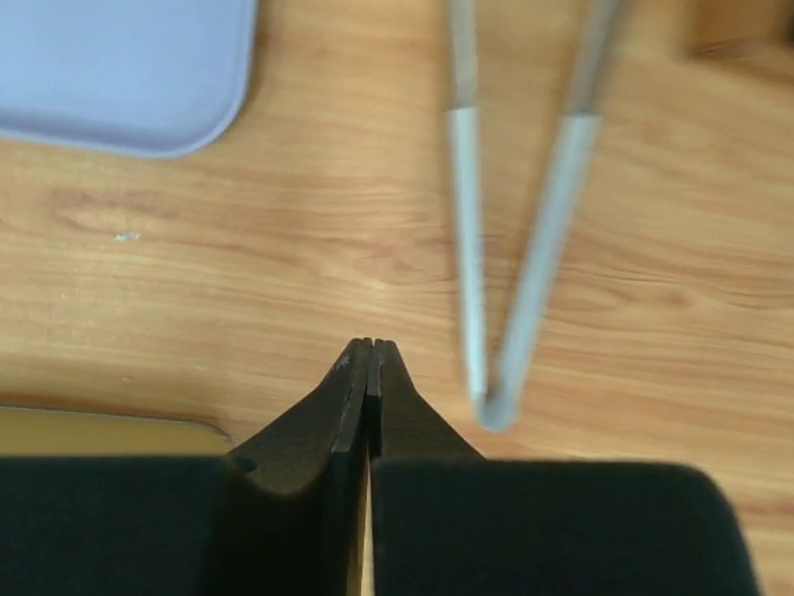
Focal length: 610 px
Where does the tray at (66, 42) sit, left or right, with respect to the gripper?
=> Left.
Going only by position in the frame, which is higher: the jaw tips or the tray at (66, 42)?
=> The tray at (66, 42).
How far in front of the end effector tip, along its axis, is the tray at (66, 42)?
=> Roughly 0.132 meters.
